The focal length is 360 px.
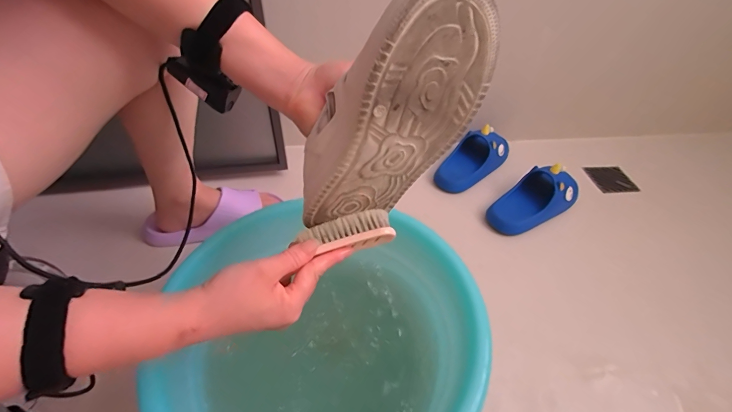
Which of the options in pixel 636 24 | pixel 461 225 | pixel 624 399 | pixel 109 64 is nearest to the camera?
pixel 109 64

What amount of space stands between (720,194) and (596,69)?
0.532 meters

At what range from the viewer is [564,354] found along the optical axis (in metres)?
0.535

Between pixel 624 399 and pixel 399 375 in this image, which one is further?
pixel 624 399

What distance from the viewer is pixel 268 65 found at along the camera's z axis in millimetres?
341

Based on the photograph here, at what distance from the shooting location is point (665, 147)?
0.927 meters

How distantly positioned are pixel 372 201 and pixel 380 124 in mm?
89

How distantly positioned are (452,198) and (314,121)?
0.499 meters

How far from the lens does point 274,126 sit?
2.402 ft

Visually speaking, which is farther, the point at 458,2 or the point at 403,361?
the point at 403,361

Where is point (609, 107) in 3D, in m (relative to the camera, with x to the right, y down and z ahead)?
(0.860, -0.348, 1.265)

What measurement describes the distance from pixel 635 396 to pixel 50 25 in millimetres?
818

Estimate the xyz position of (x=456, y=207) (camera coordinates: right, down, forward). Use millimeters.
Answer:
(192, 4, 765)

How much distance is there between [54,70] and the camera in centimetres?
35.5

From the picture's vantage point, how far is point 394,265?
1.789ft

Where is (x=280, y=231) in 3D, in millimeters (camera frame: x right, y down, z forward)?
(-122, 36, 514)

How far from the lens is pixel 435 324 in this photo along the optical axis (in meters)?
0.479

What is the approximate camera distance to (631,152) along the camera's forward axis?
2.955 feet

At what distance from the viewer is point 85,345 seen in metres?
0.239

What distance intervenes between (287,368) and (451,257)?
24.9cm

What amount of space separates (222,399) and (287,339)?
0.108m

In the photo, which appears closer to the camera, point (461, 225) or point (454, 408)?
point (454, 408)

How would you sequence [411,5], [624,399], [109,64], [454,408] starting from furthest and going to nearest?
[624,399] → [109,64] → [454,408] → [411,5]
